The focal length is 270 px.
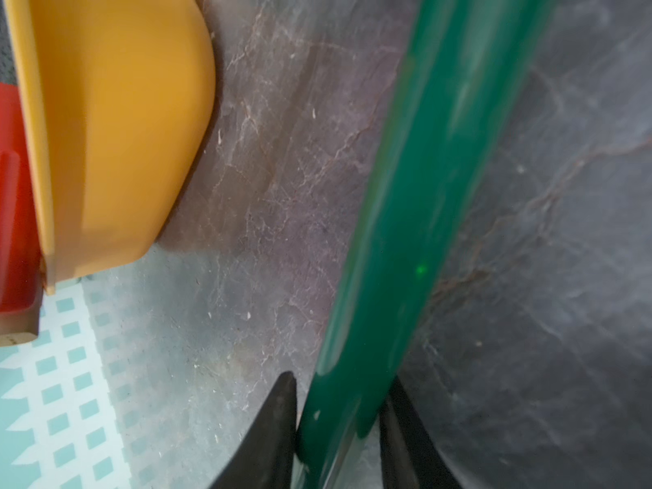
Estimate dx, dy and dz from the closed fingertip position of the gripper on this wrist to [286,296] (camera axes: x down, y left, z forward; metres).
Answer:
(-0.025, 0.023, 0.038)

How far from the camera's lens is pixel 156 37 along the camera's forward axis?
109 millimetres

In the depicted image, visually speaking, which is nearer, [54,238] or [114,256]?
[54,238]

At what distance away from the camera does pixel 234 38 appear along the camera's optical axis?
13.1 centimetres

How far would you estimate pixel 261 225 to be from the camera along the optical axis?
0.460ft

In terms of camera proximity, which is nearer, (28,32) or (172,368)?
(28,32)

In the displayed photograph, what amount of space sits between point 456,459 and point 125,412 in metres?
0.634

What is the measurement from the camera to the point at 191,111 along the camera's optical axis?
0.438ft

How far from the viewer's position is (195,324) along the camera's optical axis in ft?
0.724

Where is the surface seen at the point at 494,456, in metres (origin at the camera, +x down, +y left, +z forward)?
(0.058, -0.049, 0.080)

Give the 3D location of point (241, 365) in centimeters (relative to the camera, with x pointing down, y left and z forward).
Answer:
(7.1, 5.3, 17.7)

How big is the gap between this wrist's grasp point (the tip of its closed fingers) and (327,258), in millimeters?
46

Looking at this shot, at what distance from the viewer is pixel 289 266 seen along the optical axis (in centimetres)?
13.0

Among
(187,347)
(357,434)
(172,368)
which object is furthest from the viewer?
(172,368)

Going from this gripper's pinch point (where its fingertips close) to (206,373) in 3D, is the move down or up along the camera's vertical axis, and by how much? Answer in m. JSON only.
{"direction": "down", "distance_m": 0.047}

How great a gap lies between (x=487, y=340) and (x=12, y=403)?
2.900ft

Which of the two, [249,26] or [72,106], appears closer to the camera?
[72,106]

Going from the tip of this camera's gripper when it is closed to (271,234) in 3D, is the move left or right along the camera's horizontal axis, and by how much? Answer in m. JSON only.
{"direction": "left", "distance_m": 0.030}

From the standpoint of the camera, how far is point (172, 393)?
0.296m

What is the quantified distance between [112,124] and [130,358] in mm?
421

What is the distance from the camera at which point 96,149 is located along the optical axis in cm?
11.6

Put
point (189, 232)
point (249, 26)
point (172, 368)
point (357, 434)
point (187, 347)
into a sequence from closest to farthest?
point (357, 434) → point (249, 26) → point (189, 232) → point (187, 347) → point (172, 368)

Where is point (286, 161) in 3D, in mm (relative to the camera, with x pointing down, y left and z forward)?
(-34, 17, 120)

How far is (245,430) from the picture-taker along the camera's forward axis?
7.43 inches

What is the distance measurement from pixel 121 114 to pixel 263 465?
12.7 cm

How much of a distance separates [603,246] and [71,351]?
91.6cm

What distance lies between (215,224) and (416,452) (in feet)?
0.500
